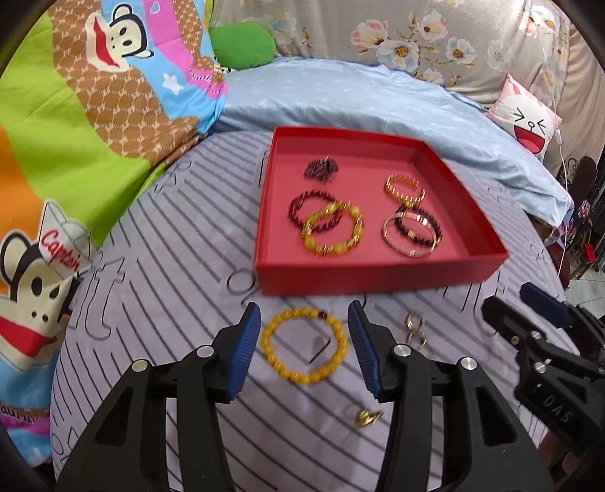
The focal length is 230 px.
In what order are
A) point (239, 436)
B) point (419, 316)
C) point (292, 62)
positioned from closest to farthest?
1. point (239, 436)
2. point (419, 316)
3. point (292, 62)

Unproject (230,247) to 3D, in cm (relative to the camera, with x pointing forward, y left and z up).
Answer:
(22.3, 7.1, -0.1)

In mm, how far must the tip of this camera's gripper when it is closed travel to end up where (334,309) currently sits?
65

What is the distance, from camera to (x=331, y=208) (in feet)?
0.82

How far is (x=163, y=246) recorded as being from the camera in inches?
8.57

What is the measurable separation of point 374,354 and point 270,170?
0.21 m

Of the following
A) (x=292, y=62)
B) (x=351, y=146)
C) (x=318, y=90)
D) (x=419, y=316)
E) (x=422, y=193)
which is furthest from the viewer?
(x=292, y=62)

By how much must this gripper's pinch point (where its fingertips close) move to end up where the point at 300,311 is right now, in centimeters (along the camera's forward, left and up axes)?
(5.2, 0.2, -1.8)

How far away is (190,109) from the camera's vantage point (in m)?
0.37

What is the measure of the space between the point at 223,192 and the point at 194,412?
10.43 inches

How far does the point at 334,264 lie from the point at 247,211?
0.14m

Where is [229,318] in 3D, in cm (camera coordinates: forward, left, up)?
(17.7, 6.0, -5.9)

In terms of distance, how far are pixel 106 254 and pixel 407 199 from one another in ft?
1.24

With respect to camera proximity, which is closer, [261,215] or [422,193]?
[261,215]

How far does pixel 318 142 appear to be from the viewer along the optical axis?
1.060 ft

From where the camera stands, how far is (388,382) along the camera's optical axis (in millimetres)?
64

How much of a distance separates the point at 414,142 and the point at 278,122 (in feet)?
0.88

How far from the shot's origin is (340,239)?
0.23 metres

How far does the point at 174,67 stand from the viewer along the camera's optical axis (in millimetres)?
346

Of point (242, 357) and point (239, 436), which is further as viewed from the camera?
point (239, 436)

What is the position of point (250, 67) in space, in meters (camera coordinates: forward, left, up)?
(0.763, 0.226, 0.764)

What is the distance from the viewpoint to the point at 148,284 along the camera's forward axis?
0.19 m

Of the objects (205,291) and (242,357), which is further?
(205,291)

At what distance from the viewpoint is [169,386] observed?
0.06m

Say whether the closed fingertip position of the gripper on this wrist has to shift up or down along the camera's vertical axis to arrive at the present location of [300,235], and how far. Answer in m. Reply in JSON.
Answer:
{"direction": "up", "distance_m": 0.045}

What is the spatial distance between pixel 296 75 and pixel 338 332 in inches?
30.97

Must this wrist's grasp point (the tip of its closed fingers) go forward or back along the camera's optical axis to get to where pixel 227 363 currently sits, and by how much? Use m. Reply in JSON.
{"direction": "back", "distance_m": 0.058}
